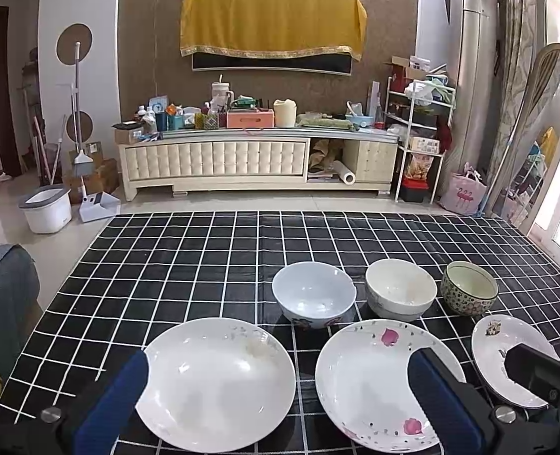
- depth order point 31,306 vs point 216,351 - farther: Point 31,306
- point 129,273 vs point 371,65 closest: Point 129,273
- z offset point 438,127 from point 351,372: 144 centimetres
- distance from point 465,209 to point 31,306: 237 centimetres
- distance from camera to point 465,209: 187 centimetres
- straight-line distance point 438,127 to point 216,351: 200 centimetres
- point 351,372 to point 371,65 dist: 216 centimetres
